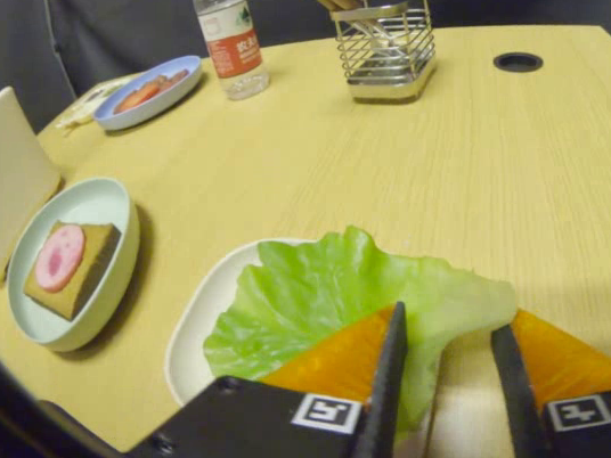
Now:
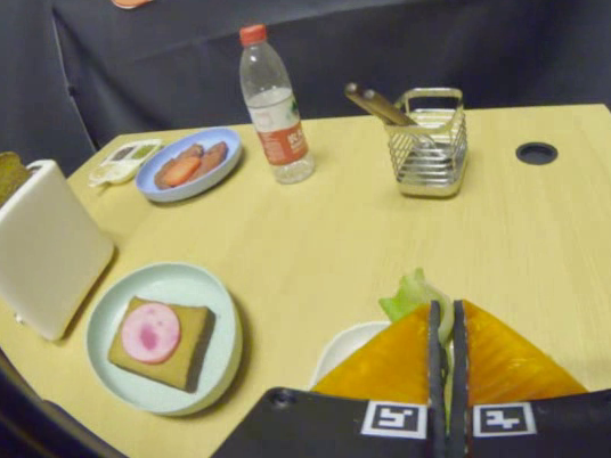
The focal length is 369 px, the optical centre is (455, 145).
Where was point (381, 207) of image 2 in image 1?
[328, 115]
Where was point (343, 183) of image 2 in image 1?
[295, 97]
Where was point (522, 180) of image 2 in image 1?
[497, 86]
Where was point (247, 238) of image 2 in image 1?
[182, 155]
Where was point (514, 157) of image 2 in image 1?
[491, 66]
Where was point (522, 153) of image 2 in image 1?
[501, 62]
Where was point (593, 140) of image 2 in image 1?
[587, 56]
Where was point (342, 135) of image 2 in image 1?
[307, 54]
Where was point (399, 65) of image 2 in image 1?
out of view
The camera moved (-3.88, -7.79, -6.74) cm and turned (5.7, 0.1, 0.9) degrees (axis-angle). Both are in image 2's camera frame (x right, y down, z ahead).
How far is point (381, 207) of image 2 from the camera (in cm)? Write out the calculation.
In image 1: (328, 115)
Lens distortion: too large to triangulate
Depth by eye ≈ 40.5 cm
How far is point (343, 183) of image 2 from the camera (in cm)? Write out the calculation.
In image 1: (295, 97)
Lens distortion: too large to triangulate
Depth by eye ≈ 45.3 cm
